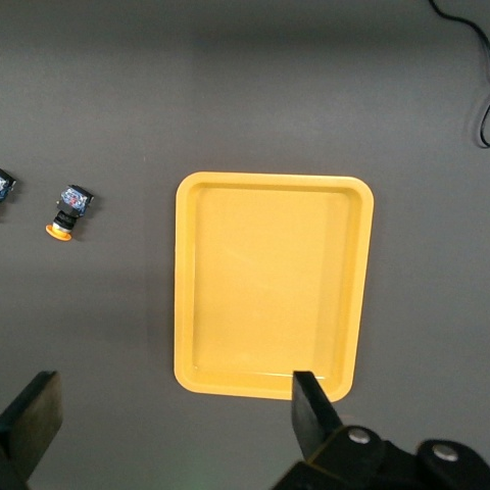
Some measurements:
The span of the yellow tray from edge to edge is 267 mm.
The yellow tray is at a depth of 586 mm.
